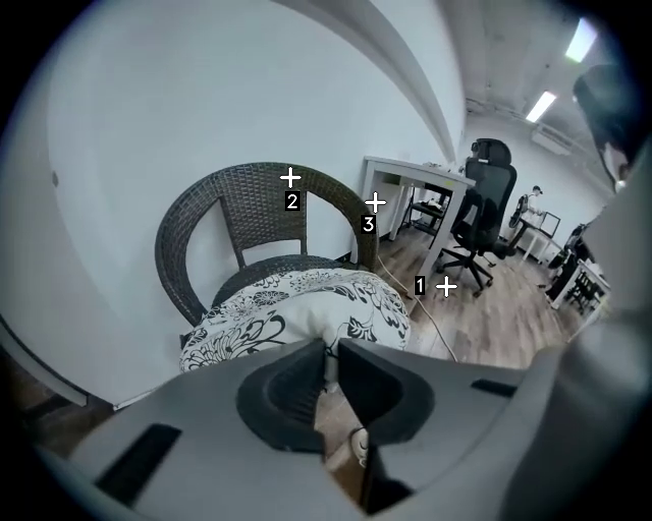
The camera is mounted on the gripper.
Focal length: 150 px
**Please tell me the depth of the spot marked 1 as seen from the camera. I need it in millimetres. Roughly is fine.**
1081

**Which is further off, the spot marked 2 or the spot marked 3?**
spot marked 3

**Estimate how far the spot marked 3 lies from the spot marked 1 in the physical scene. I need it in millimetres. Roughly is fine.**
894

